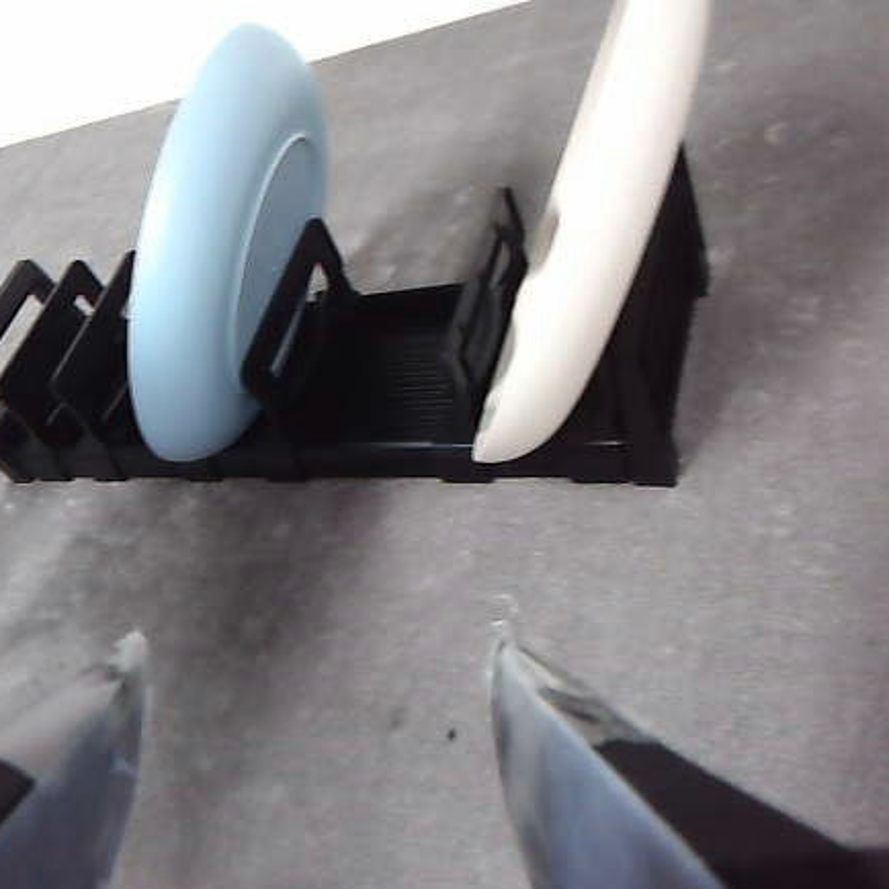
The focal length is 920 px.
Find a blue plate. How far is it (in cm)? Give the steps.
Pixel: (238, 183)
Edge pixels: (154, 452), (285, 44)
Span in pixels = √((285 − 154)² + (452 − 44)²) = 429 px
Physical span ≈ 18.0 cm
Distance from the camera = focal length × physical span / span in pixels = 920 × 18.0 / 429 = 38.6 cm
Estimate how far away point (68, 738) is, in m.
0.10
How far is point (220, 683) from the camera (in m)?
0.42
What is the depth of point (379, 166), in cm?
60.4
